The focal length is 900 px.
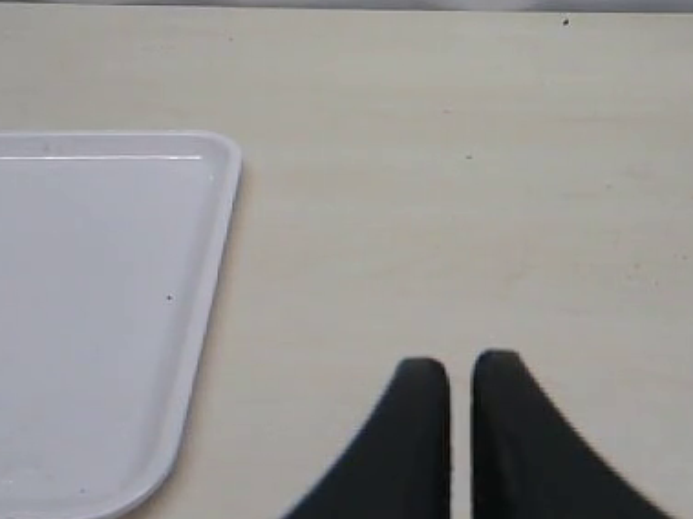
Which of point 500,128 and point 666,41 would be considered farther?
point 666,41

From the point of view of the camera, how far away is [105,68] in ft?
1.950

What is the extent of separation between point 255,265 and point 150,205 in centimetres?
7.6

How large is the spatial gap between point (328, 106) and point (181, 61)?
4.61 inches

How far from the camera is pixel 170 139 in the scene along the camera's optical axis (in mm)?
511

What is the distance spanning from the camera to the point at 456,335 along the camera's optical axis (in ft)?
1.270

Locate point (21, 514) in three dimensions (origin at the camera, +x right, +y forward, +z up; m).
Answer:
(-0.110, 0.325, -0.086)

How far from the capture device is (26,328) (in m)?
0.403

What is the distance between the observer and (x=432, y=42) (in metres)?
0.615

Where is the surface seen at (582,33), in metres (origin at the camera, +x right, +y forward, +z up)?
(0.166, 0.619, 0.160)

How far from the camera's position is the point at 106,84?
1.890 ft

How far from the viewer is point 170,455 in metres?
0.339

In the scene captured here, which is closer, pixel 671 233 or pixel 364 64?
pixel 671 233

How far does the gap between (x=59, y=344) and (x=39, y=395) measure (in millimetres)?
29

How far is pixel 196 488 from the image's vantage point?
332mm

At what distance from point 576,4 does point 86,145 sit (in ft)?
1.177

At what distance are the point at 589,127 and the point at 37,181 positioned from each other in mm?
308

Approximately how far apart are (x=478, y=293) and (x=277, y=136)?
6.89 inches

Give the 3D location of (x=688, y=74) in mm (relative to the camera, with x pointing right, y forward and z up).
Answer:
(223, 569, 121)

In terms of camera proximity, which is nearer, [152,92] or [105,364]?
[105,364]

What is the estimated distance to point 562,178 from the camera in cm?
47.8

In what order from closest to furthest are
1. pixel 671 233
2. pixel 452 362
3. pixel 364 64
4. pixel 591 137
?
pixel 452 362 → pixel 671 233 → pixel 591 137 → pixel 364 64

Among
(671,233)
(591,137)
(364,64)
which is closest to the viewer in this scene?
(671,233)
